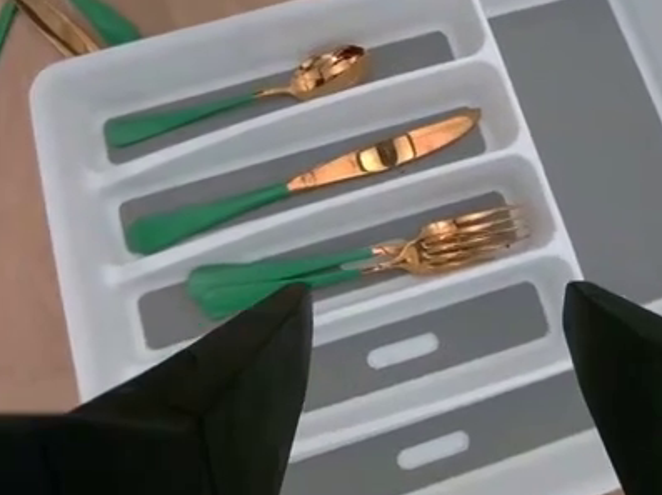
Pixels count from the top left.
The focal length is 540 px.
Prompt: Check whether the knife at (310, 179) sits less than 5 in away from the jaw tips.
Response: No.

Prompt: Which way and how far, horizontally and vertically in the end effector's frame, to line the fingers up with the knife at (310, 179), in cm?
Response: 5.8 cm to the left; 4.3 cm down.

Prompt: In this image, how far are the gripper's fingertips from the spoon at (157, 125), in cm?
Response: 29.0 cm.

